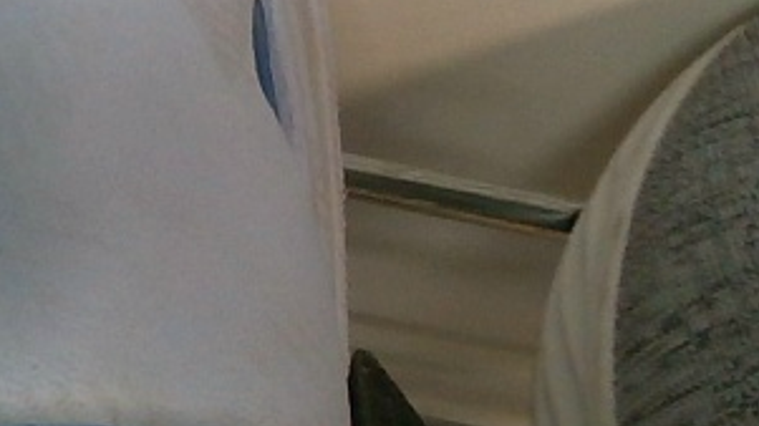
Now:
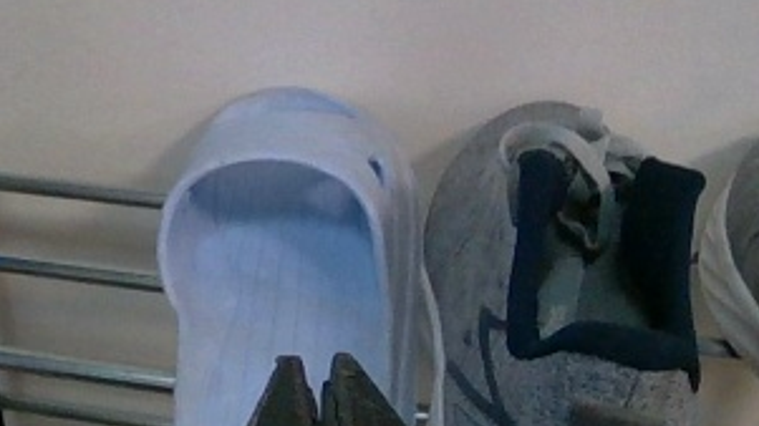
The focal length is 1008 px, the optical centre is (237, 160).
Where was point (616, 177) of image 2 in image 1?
out of view
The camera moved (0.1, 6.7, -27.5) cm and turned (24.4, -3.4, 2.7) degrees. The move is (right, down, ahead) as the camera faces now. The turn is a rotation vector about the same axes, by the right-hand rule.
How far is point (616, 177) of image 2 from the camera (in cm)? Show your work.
In image 1: out of view, so can't triangulate
Depth ~ 33.9 cm
